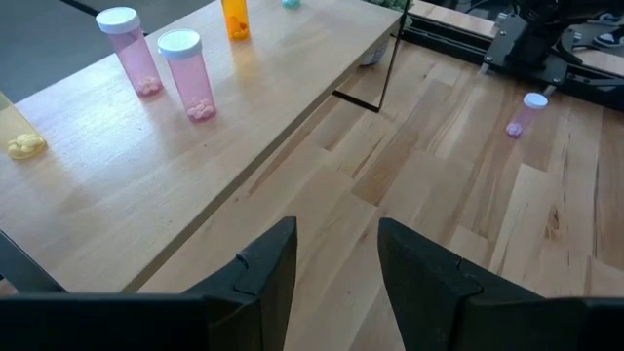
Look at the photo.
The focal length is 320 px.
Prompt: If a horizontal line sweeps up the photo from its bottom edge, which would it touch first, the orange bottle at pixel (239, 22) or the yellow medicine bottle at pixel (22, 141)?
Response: the yellow medicine bottle

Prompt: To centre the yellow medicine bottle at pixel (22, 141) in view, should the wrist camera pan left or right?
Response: left

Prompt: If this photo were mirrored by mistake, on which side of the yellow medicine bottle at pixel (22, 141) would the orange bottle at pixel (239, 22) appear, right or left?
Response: left

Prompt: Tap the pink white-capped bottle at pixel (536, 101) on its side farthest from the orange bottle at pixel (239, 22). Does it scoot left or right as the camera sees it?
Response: left

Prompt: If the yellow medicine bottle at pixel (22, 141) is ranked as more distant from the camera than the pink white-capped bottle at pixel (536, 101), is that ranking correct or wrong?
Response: wrong

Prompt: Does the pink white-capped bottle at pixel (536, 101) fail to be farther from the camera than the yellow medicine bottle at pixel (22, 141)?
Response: no

